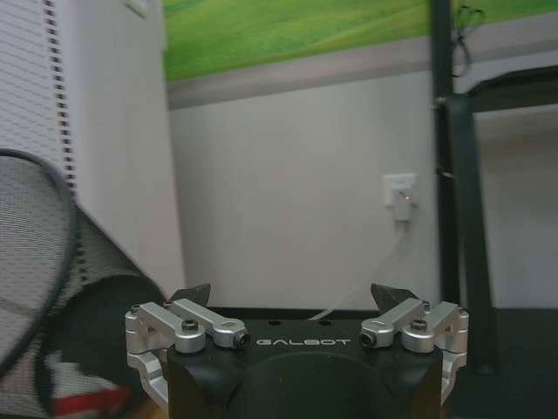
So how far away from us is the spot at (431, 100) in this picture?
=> 86.8 centimeters
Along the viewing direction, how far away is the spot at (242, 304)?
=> 106.4 centimeters
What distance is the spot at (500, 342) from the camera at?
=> 68.3 centimeters
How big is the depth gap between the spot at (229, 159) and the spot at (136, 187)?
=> 36.1 centimeters
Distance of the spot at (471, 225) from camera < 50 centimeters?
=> no
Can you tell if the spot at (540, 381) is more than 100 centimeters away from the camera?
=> no
